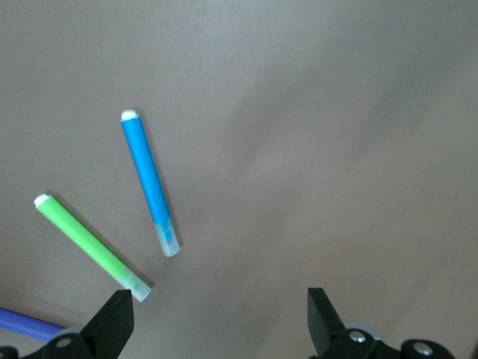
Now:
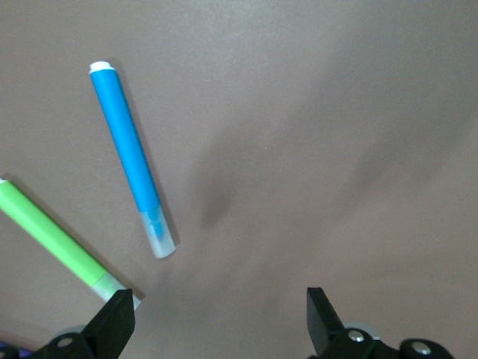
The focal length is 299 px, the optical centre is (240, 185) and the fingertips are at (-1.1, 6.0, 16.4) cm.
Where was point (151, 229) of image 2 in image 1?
[163, 235]
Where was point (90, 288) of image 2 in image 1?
[114, 279]
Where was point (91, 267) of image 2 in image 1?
[114, 263]
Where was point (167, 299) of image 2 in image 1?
[172, 288]
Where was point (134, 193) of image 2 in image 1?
[151, 208]
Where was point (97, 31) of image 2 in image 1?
[127, 86]
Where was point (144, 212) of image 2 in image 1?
[157, 223]
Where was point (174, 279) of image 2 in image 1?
[178, 273]
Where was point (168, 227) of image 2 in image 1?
[175, 234]
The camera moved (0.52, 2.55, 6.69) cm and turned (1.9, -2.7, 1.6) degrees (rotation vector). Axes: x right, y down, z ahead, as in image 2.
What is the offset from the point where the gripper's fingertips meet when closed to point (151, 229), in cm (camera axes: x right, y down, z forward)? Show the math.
Same point in image 1: (163, 235)
Lens distortion: small
Corrected for the turn = (163, 235) rotated by (-1.9, 2.7, -1.6) degrees = (179, 247)
Shift in x = 179 - 151 = 28 px
Pixels from centre = 179 - 240 = -61 px
Depth = (focal length · move right - pixels from centre · move ahead) / shift = (299 · 0.52 - (-61) · 6.69) / 28 = (155.48 - (-408.09)) / 28 = 563.57 / 28 = 20.1 cm
Right of the camera = (x - centre x) · depth / focal length = (151 - 240) · 20.1 / 299 = -6.0 cm
Down from the camera = (y - centre y) · depth / focal length = (229 - 185) · 20.1 / 299 = 3.0 cm
Offset = (right, down, depth) - fingertips = (-6.0, 3.0, 20.1) - (-1.1, 6.0, 16.4) = (-4.9, -3.0, 3.7) cm
Would the fingertips close on that exact spot? no
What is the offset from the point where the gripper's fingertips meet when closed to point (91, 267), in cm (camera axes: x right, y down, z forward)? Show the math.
Same point in image 1: (114, 263)
Lens distortion: small
Corrected for the turn = (114, 263) rotated by (-1.9, 2.7, -1.6) degrees = (132, 275)
Shift in x = 132 - 91 = 41 px
Pixels from centre = 132 - 240 = -108 px
Depth = (focal length · move right - pixels from centre · move ahead) / shift = (299 · 0.52 - (-108) · 6.69) / 41 = (155.48 - (-722.52)) / 41 = 878 / 41 = 21.4 cm
Right of the camera ≈ -10.8 cm
Down from the camera ≈ 6.0 cm
Offset = (right, down, depth) - fingertips = (-10.8, 6.0, 21.4) - (-1.1, 6.0, 16.4) = (-9.7, 0.0, 5.0) cm
Would the fingertips close on that exact spot? no
